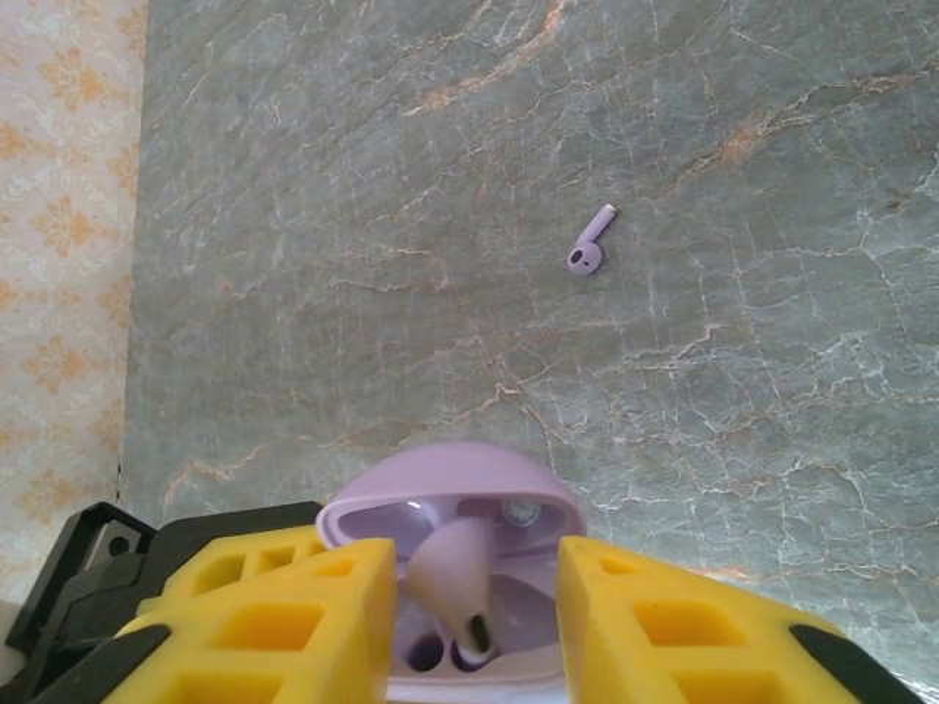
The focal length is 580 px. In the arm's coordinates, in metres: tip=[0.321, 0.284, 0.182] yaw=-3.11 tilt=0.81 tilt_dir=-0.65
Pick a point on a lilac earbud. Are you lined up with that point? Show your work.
Lilac earbud: at (452, 575)
Going straight down, the gripper lands at: (496, 554)
Error right in the image ≈ -0.005 m
Error up in the image ≈ -0.004 m
Image right, in the arm's axes = (cos(yaw), sin(yaw)) = (cos(-3.11), sin(-3.11)) = (-1.000, -0.032)
Image up, in the arm's axes = (-sin(yaw), cos(yaw)) = (0.032, -1.000)
Move = error right * image right + error up * image up = -0.005 * (-1.000, -0.032) + (-0.004) * (0.032, -1.000) = (0.005, 0.004) m
Target = tip + move = (0.321, 0.284) + (0.005, 0.004) = (0.326, 0.288) m
Distance to move = sqrt(0.005^2 + 0.004^2) = 0.006 m
Lined up (within 0.02 m)? 0.006 < 0.02, so yes
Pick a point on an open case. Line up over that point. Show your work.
Open case: at (440, 484)
Going straight down, the gripper lands at: (496, 554)
Error right in the image ≈ -0.006 m
Error up in the image ≈ 0.012 m
Image right, in the arm's axes = (cos(yaw), sin(yaw)) = (cos(-3.11), sin(-3.11)) = (-1.000, -0.032)
Image up, in the arm's axes = (-sin(yaw), cos(yaw)) = (0.032, -1.000)
Move = error right * image right + error up * image up = -0.006 * (-1.000, -0.032) + 0.012 * (0.032, -1.000) = (0.006, -0.012) m
Target = tip + move = (0.321, 0.284) + (0.006, -0.012) = (0.327, 0.272) m
Distance to move = sqrt(0.006^2 + (-0.012)^2) = 0.013 m
Lined up before moving (within 0.02 m)? 0.013 < 0.02, so yes
